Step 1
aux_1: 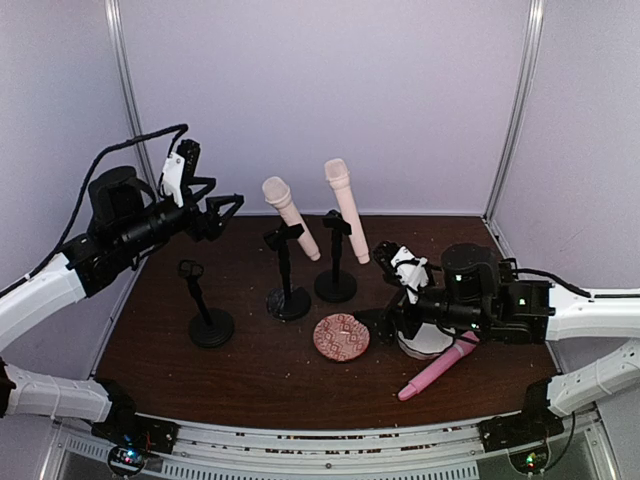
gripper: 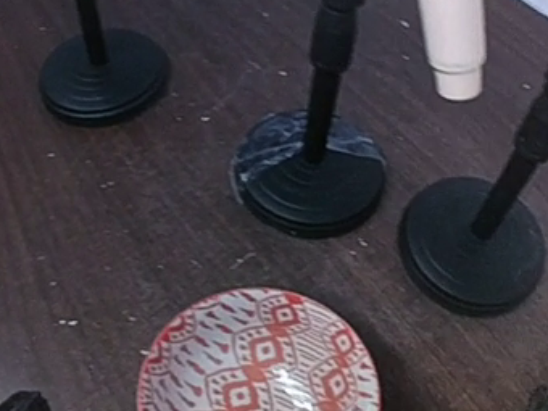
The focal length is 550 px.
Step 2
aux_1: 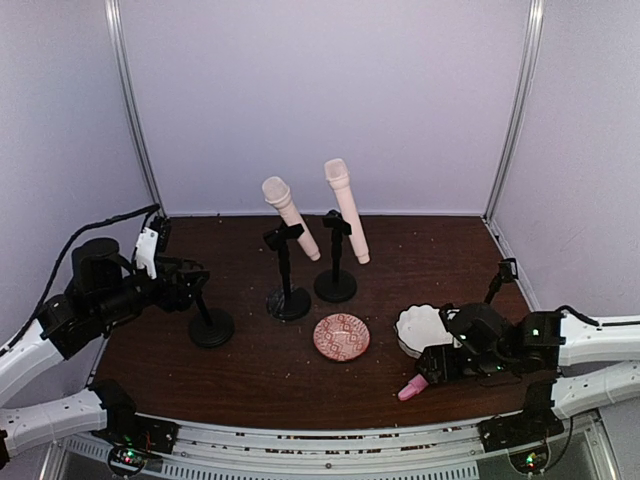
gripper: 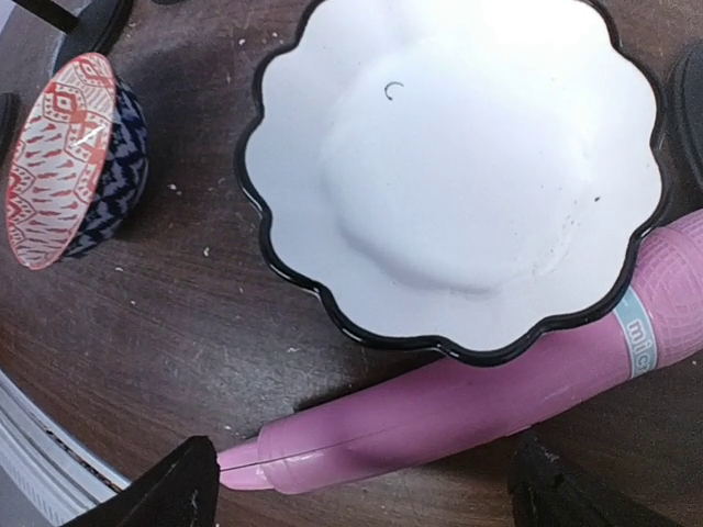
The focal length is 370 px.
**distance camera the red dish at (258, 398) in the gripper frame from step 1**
about 29.9 centimeters

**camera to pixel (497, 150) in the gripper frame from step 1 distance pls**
about 43.0 centimeters

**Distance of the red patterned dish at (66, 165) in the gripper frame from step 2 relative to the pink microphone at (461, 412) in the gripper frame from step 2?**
about 25.4 centimeters

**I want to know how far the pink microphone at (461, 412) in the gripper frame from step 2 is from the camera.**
about 10.1 centimeters

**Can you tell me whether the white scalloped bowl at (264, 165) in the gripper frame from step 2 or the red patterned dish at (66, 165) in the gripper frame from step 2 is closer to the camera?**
the white scalloped bowl

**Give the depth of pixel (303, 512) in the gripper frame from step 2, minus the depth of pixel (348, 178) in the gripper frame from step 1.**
-23.3 centimeters

